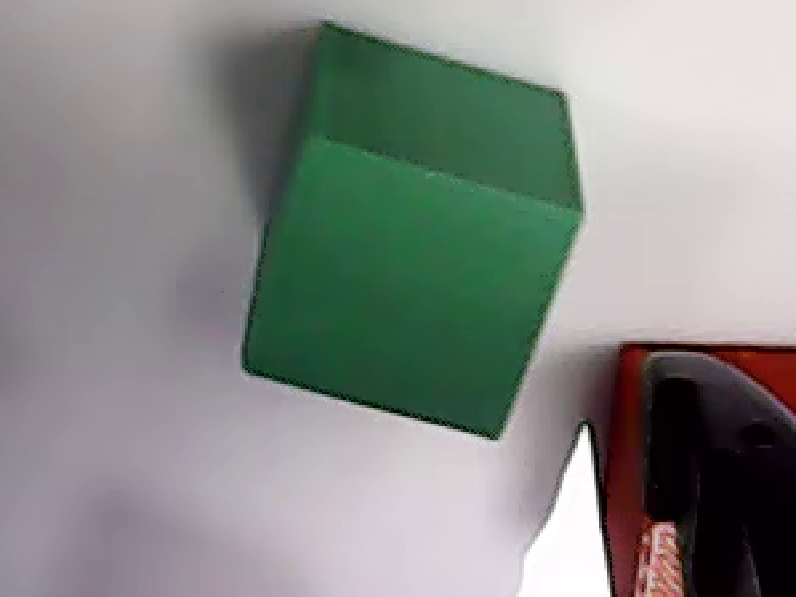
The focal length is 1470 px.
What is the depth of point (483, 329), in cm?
10.9
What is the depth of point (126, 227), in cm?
12.4
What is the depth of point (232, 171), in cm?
12.2
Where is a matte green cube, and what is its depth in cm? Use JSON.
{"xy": [427, 219], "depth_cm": 10.5}
